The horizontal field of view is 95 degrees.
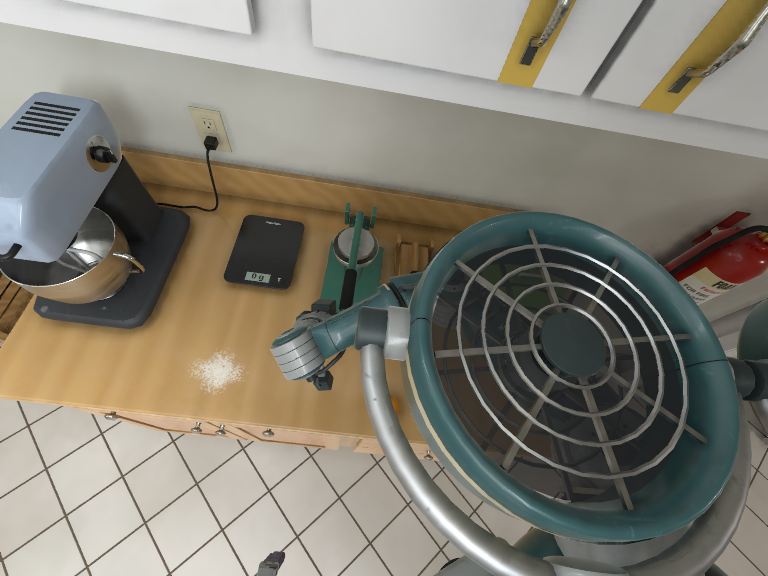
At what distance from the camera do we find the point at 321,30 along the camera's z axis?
1.146ft

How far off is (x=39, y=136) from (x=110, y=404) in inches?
20.81

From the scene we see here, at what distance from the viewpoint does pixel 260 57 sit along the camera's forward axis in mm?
395

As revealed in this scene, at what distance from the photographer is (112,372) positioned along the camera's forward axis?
30.76 inches

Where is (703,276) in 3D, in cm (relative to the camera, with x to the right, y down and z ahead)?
(88.0, -3.2, 97.9)

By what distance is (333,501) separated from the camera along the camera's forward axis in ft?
4.91

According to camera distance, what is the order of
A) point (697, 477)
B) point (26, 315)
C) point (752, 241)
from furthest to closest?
point (752, 241), point (26, 315), point (697, 477)

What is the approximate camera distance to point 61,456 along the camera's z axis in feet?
4.76

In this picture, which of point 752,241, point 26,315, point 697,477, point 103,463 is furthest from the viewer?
point 103,463

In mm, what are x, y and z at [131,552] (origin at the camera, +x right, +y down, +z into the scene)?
(-951, 996, 1338)

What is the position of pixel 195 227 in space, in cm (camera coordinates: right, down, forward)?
(-52.0, -16.7, 98.0)

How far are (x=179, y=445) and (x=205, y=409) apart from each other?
3.231 feet

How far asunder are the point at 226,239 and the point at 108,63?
1.424 ft

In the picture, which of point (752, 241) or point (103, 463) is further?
point (103, 463)

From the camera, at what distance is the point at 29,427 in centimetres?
148.4

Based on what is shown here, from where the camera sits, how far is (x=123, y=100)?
0.82 meters

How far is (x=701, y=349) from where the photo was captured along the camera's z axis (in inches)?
10.60

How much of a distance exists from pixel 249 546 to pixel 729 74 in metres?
1.82

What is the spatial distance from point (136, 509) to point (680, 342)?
1845mm

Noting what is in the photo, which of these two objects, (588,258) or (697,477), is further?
(588,258)

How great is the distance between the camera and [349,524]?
4.808 feet

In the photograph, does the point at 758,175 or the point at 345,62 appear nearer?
the point at 345,62

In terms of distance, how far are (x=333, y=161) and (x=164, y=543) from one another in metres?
1.55
